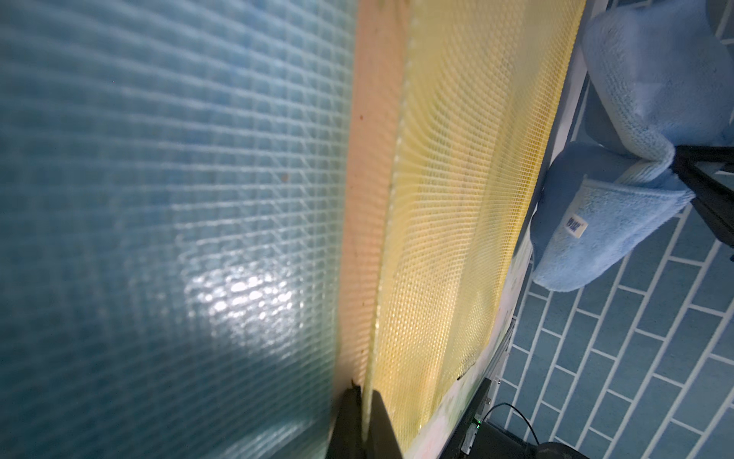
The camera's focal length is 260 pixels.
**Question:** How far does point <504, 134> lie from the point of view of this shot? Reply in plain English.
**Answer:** Roughly 131 mm from the viewpoint.

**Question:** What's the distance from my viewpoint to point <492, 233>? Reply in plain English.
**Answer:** Roughly 174 mm.

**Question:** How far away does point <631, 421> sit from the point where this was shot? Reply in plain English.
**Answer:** It's 461 mm away.

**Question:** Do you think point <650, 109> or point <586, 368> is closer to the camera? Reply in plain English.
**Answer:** The nearer one is point <650, 109>.

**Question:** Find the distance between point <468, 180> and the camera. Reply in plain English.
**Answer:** 110 mm, roughly.

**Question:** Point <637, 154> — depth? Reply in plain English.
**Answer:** 225 mm.

